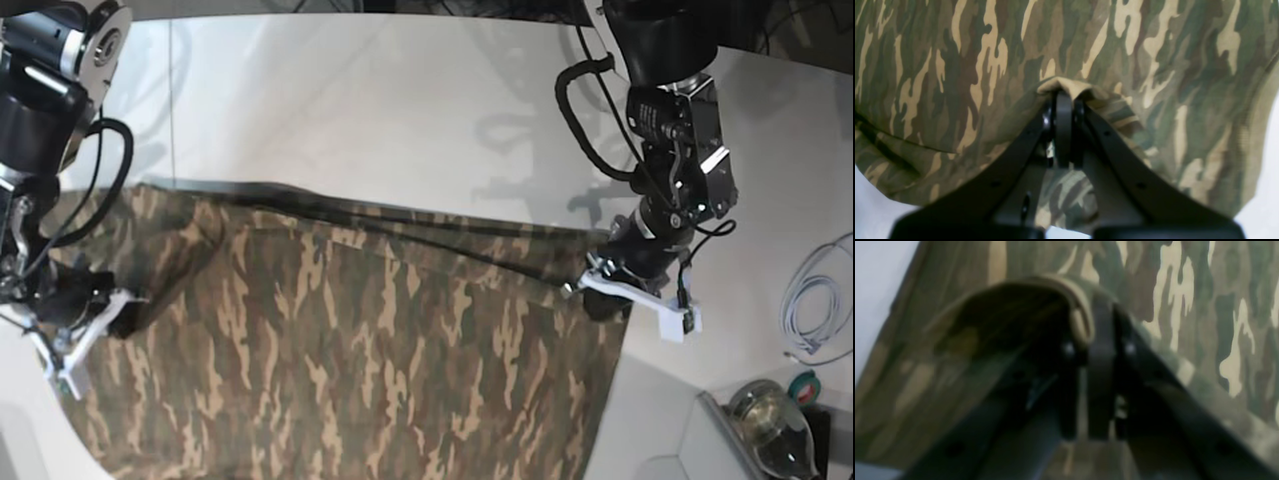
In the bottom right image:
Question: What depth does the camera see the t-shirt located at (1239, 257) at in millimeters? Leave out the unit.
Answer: 232

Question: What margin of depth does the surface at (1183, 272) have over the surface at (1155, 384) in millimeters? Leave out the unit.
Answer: 132

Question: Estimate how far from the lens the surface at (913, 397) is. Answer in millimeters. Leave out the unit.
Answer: 143

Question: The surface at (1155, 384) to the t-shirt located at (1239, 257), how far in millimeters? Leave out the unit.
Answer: 206

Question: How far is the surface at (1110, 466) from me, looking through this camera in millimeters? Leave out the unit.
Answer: 183

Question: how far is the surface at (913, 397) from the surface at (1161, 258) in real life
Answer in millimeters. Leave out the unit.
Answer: 165

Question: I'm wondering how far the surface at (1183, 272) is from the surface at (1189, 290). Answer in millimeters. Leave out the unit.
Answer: 13

